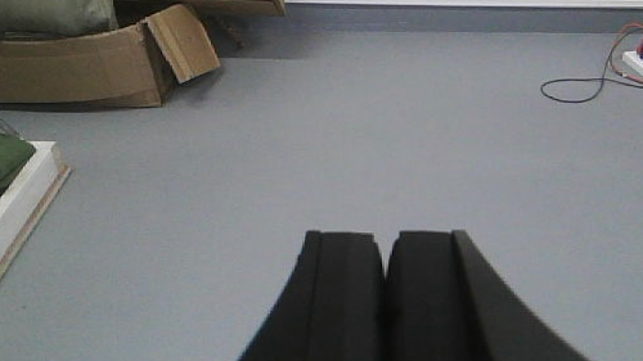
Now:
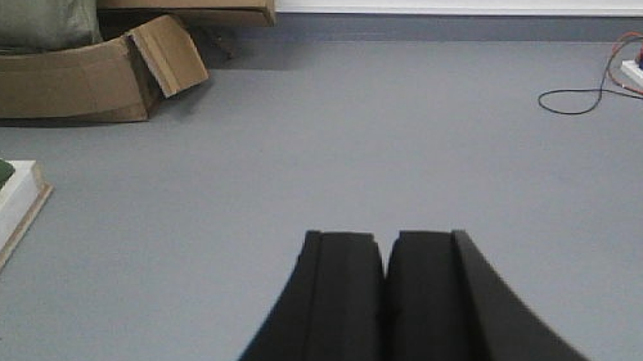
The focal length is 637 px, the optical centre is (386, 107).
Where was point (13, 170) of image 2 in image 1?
[34, 150]
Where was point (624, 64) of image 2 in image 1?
[625, 55]
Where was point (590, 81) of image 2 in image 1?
[593, 71]
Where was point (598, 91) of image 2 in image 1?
[600, 81]
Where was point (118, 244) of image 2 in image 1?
[135, 221]
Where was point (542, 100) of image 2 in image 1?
[544, 89]
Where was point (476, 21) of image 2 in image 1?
[481, 12]
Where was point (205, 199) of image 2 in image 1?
[217, 180]
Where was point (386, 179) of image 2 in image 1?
[392, 162]
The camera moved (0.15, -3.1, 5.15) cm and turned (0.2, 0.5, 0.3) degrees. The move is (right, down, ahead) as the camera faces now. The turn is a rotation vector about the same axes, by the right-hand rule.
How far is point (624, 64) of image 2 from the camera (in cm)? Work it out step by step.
Same point in image 1: (625, 55)
Lens distortion: small
Without the rotation = (625, 55) rotated by (-0.2, -0.5, -0.3) degrees = (618, 56)
Parallax in y = 56 - 64 = -8 px, too small to triangulate
Estimated depth ≈ 214.6 cm
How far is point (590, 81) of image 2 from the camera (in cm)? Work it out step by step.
Same point in image 1: (593, 71)
Lens distortion: small
Without the rotation = (593, 71) rotated by (-0.2, -0.5, -0.3) degrees = (587, 72)
Parallax in y = 72 - 81 = -9 px, too small to triangulate
Estimated depth ≈ 209.4 cm
